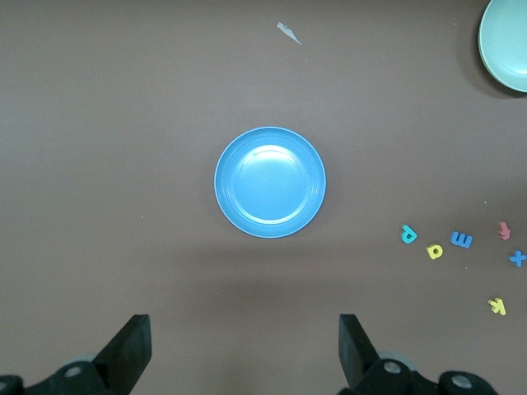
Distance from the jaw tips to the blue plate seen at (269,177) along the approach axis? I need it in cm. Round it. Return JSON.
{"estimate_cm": 42}
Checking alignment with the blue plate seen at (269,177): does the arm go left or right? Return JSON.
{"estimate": "right"}
